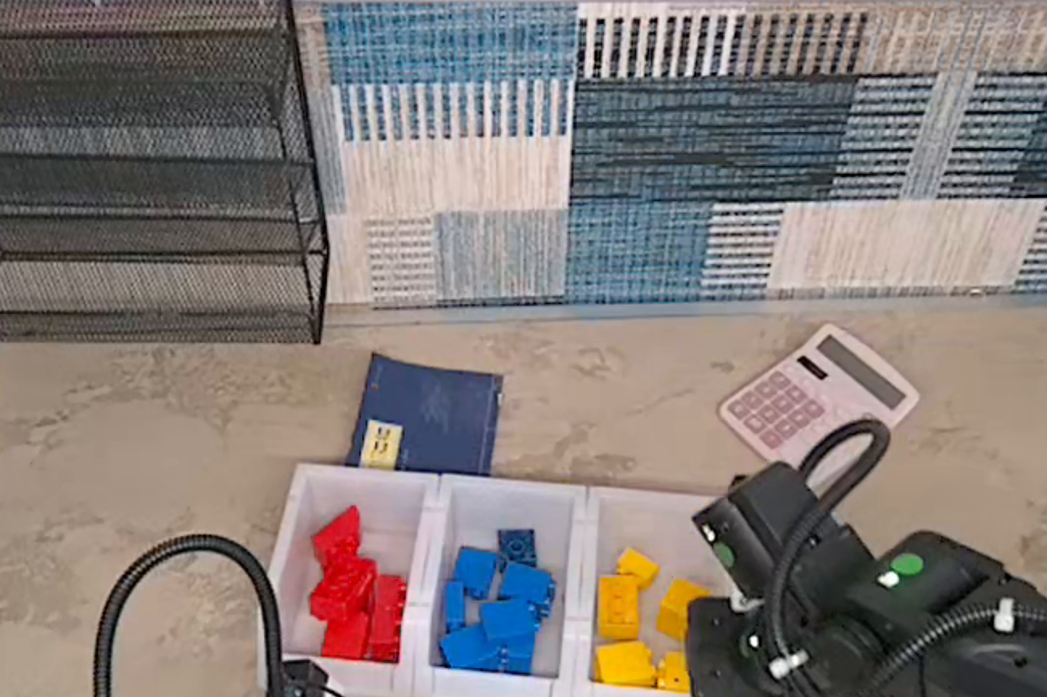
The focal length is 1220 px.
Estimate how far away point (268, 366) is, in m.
1.184
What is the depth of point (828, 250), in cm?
122.8
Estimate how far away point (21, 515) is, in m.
1.087
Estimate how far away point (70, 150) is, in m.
1.115
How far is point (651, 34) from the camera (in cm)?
103.8
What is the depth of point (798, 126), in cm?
111.3
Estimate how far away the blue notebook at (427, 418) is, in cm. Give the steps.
Endpoints: (357, 406), (497, 431)
Physical span ≈ 13.0 cm
Span in pixels = √((497 − 357)² + (431 − 406)²) = 142 px
Distance = focal length × physical span / span in pixels = 1220 × 13.0 / 142 = 111.7 cm
